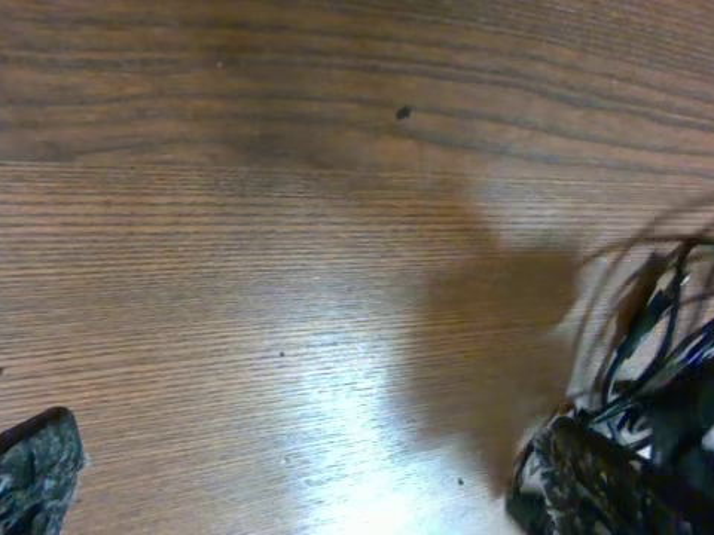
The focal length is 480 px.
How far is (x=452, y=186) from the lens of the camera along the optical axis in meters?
0.169

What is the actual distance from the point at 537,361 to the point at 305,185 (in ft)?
0.483

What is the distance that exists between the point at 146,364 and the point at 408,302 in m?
0.093

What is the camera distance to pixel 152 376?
14.8cm

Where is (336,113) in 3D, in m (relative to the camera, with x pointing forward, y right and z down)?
(0.141, -0.006, -0.045)

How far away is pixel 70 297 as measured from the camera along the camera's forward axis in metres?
0.128

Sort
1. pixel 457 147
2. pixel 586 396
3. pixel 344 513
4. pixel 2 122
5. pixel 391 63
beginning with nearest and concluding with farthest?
1. pixel 2 122
2. pixel 391 63
3. pixel 457 147
4. pixel 344 513
5. pixel 586 396

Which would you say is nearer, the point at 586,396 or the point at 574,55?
the point at 574,55

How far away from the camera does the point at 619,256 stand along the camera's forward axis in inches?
8.81

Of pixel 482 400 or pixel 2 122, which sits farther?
pixel 482 400

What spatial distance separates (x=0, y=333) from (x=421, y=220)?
0.433 feet

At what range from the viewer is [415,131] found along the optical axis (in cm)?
15.5

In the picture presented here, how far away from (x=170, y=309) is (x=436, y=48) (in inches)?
4.43

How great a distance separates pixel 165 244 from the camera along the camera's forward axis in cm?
13.4

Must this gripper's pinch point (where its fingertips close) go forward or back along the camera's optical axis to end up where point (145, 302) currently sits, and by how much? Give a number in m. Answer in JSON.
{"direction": "forward", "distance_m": 0.043}

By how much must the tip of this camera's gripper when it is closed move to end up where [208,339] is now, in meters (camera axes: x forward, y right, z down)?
(0.057, -0.040, -0.011)

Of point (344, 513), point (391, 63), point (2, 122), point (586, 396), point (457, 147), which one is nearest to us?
point (2, 122)

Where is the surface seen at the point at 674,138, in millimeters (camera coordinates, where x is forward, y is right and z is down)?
(208, 131, -53)

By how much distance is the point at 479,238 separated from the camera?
18.4cm

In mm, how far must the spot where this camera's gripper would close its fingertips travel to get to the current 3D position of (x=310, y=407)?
89

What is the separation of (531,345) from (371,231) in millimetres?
106

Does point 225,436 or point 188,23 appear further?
point 225,436

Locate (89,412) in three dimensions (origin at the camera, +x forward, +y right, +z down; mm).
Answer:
(144, -83, 45)

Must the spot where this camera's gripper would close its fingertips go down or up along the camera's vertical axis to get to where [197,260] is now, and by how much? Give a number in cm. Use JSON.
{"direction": "up", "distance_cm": 3.6}

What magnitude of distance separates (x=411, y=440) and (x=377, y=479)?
23mm

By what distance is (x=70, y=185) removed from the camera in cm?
11.8

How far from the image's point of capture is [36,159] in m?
0.112
